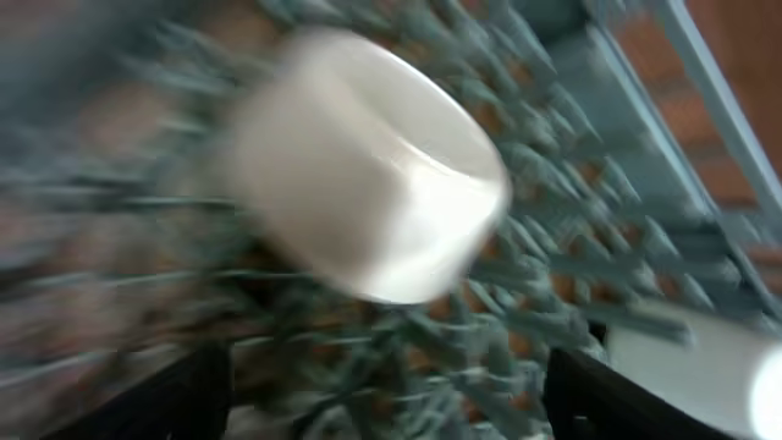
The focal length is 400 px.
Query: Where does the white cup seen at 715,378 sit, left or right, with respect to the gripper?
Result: The answer is right.
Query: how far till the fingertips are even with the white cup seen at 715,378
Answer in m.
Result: Still 0.099 meters.
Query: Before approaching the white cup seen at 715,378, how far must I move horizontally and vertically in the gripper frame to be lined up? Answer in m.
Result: Go 0.190 meters right and 0.108 meters down.
